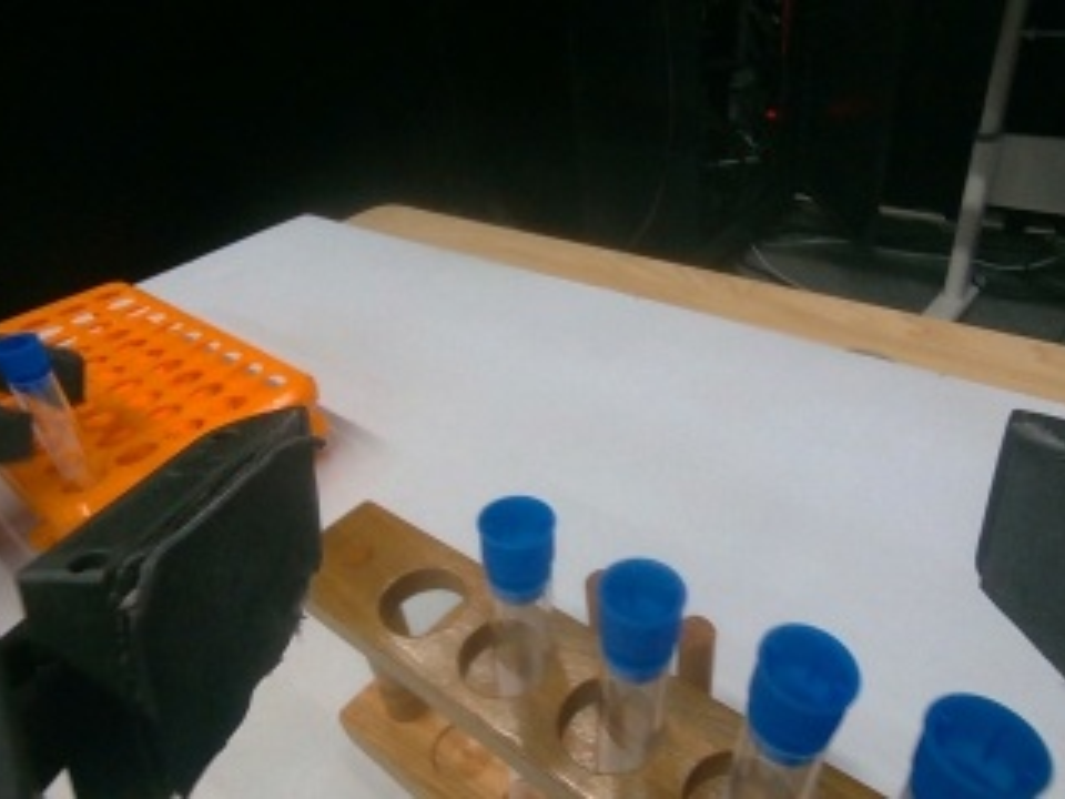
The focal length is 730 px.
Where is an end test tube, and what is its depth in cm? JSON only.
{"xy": [14, 351], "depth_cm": 26.5}
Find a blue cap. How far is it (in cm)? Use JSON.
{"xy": [803, 690], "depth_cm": 11.4}
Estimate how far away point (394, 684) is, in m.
0.224
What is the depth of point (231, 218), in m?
1.311
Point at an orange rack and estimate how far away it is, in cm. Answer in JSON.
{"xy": [181, 377], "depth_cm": 37.8}
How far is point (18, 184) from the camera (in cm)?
102.3
